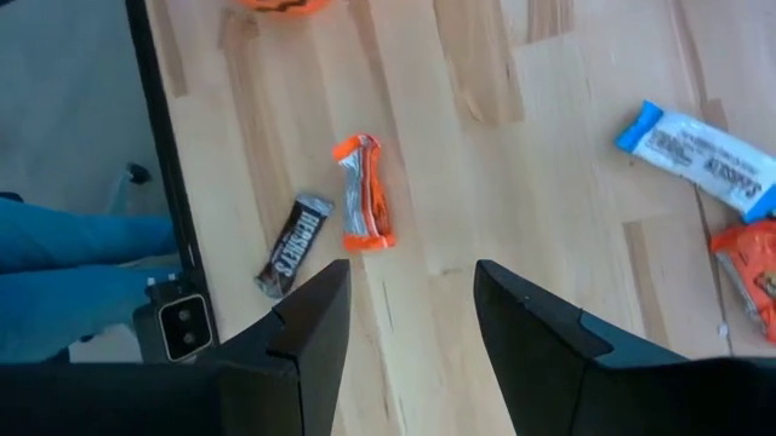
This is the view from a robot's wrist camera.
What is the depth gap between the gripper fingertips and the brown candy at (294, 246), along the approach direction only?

174 mm forward.

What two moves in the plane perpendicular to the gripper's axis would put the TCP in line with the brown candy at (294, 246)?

In gripper coordinates, pointing the fingers straight at the brown candy at (294, 246) calls for a shift of 80 mm left and 70 mm down.

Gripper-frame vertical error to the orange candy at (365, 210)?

The gripper's vertical error to the orange candy at (365, 210), expressed in its own frame, is 37 mm down.

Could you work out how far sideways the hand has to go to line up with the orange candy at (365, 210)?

I'd say 25 mm left.

